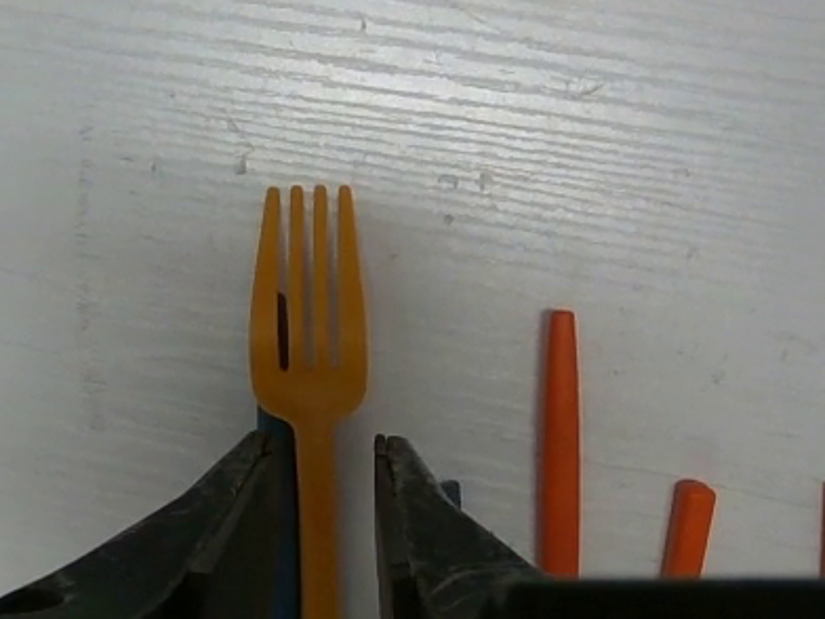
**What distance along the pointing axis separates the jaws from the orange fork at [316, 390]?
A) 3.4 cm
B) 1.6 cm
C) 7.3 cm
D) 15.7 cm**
B)

